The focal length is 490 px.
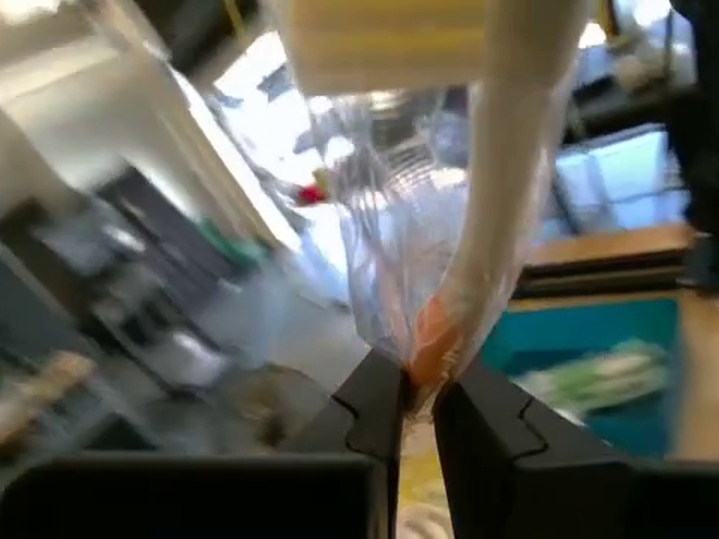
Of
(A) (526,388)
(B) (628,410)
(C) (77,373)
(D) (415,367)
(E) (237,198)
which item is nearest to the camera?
(D) (415,367)

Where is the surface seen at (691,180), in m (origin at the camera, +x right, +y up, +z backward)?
(0.385, 0.103, -0.552)

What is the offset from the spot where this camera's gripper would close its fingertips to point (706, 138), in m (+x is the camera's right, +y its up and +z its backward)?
(0.359, 0.160, -0.399)

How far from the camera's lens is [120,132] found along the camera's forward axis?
146.16 inches

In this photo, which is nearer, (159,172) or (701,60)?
(701,60)

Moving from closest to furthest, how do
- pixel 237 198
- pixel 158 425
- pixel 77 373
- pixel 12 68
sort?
pixel 77 373 → pixel 158 425 → pixel 12 68 → pixel 237 198

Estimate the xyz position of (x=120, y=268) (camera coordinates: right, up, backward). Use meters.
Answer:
(-1.741, 0.004, -3.553)

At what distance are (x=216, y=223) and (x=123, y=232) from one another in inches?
28.70

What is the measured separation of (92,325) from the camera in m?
3.384

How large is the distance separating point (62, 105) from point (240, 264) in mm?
1718

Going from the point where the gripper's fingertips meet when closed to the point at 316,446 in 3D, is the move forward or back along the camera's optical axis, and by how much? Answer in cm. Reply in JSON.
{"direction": "back", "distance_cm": 4.9}

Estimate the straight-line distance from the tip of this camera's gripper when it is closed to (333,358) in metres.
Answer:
2.727

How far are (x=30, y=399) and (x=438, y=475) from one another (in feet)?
8.901

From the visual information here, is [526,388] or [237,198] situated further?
[237,198]

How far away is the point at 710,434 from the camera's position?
1.504 ft

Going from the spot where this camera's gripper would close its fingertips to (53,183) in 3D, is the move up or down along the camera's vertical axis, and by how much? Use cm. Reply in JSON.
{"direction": "up", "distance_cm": 62.4}

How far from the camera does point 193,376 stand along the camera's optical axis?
3.439 m

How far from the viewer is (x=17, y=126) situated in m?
3.341

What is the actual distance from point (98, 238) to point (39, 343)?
0.814 metres

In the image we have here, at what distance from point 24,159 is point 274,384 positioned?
266.6 cm

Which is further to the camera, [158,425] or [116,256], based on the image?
[116,256]

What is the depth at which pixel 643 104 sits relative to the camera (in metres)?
0.893

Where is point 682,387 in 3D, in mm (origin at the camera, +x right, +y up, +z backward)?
(343, -125, -503)

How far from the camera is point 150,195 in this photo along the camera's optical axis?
378.5 centimetres

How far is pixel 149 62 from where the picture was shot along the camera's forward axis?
12.789 feet

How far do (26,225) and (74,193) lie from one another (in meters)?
0.375

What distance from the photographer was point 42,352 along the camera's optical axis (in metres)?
3.172
